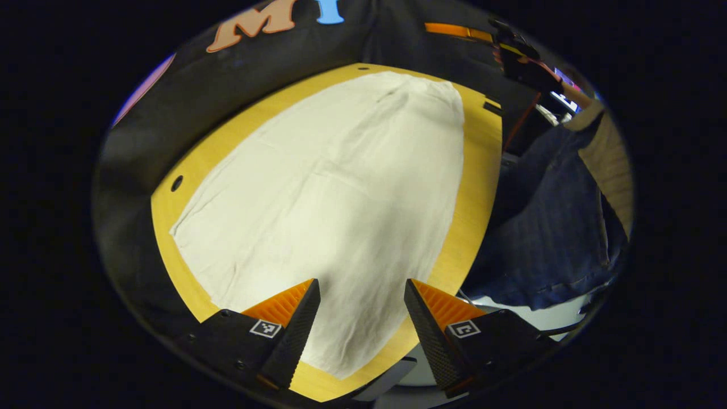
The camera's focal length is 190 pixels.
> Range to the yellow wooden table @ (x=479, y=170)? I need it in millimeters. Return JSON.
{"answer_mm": 269}
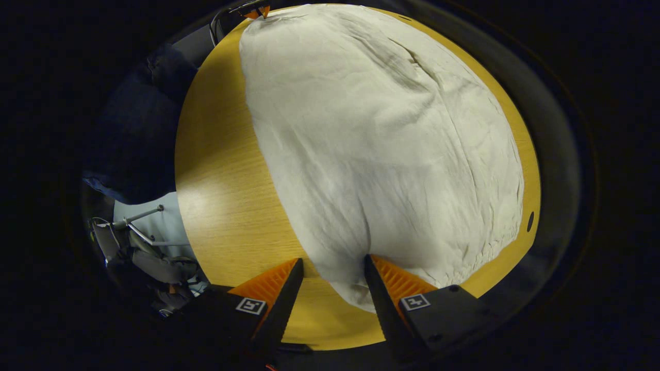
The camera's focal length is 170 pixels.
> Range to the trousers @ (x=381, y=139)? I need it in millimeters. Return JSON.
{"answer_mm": 129}
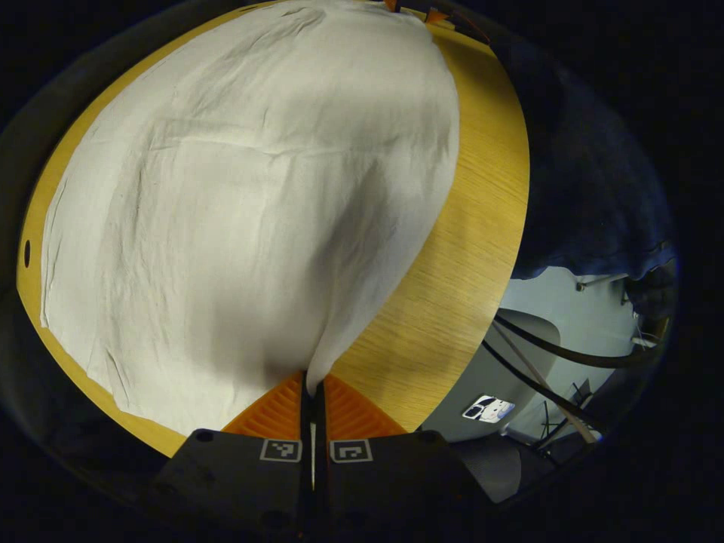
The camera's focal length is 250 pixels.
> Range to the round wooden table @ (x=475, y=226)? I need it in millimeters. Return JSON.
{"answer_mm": 128}
